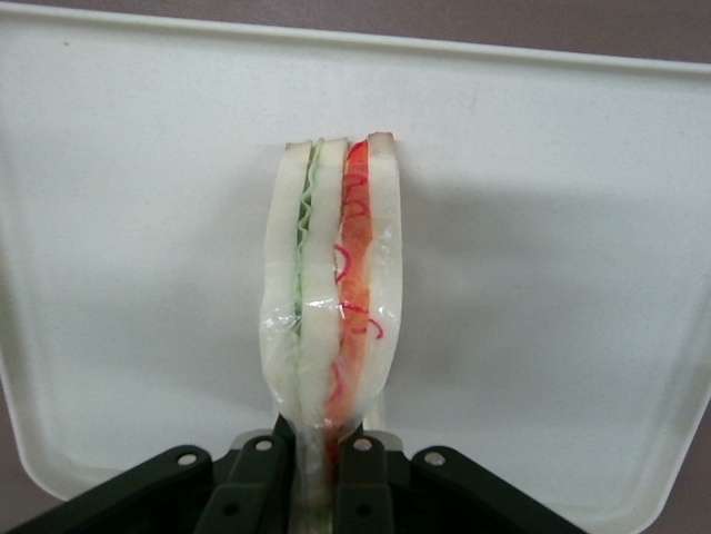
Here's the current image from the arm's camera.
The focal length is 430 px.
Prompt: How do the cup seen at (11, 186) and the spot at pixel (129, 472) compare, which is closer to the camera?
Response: I don't see the cup anywhere in the frame.

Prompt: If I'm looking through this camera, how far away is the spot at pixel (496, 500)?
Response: 9.4 cm

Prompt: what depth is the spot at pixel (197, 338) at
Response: 23.3 cm

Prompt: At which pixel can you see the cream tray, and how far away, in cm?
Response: (554, 279), 21.7 cm

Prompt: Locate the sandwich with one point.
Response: (331, 288)

